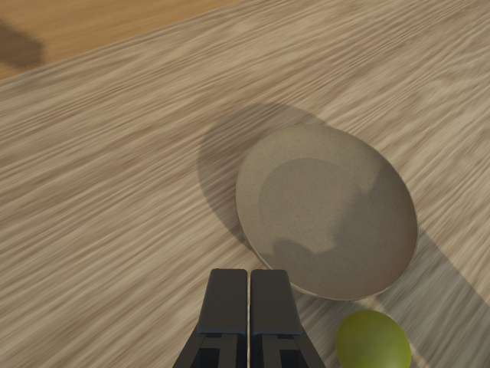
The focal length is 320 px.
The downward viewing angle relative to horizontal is 60°.
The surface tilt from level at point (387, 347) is 7°.
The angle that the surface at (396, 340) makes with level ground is 16°.
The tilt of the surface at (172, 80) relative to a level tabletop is 0°.
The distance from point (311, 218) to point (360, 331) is 3 in.
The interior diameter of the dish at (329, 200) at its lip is 5 in.
